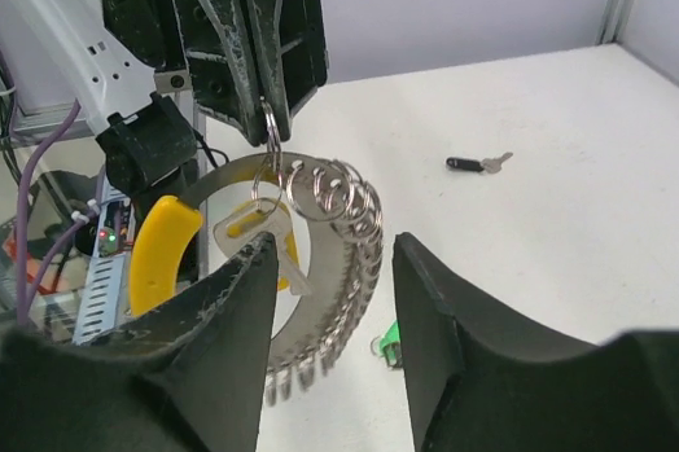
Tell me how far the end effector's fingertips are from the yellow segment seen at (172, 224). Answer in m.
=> 0.064 metres
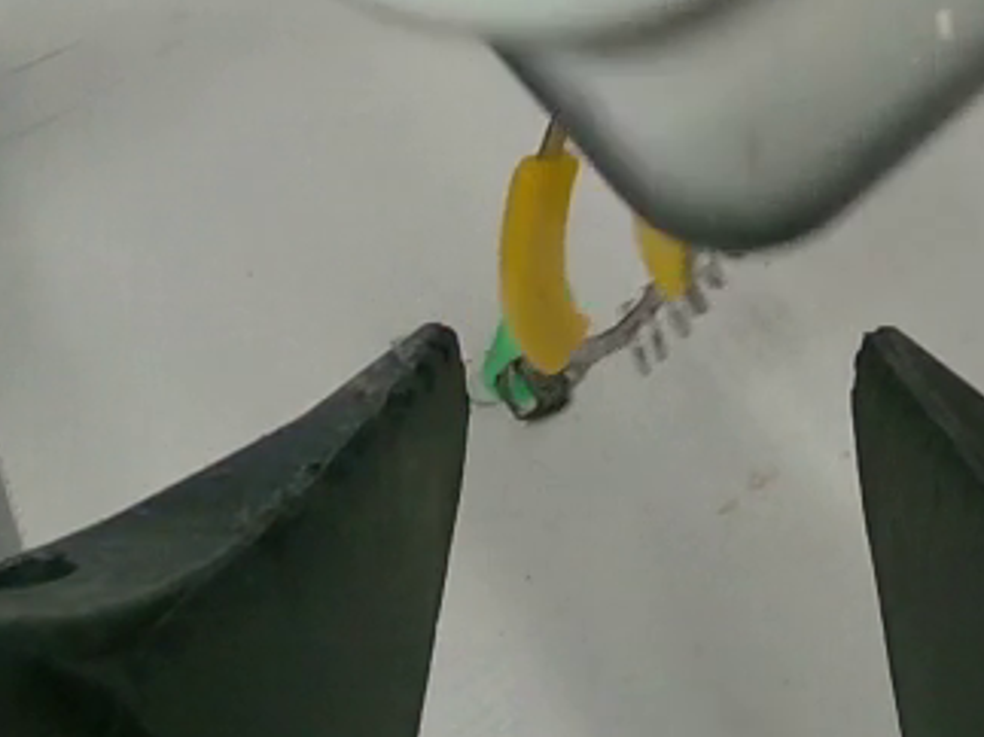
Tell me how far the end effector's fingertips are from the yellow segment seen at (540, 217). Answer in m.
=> 0.099 metres
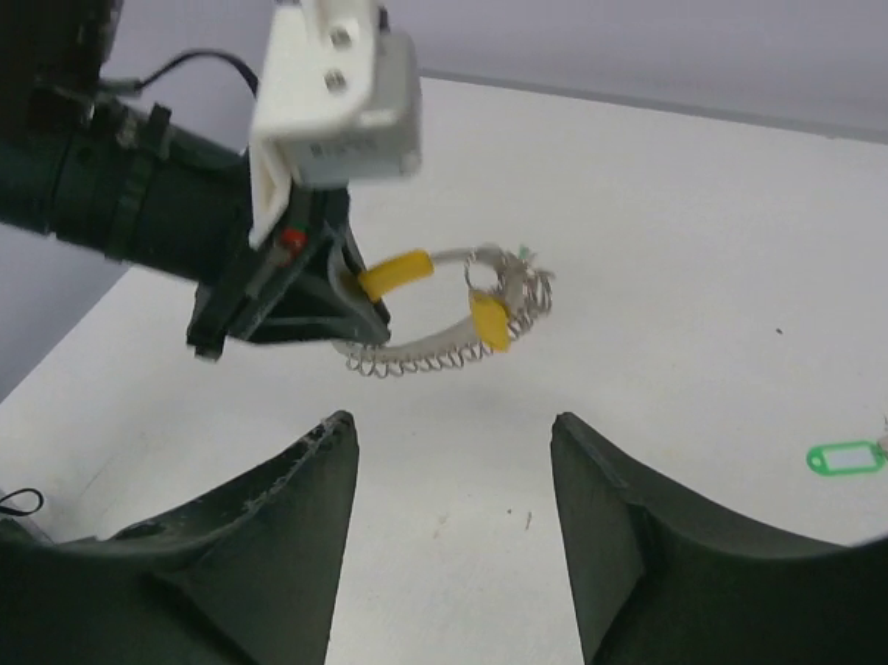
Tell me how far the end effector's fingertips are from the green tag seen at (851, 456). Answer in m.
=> 0.376 metres
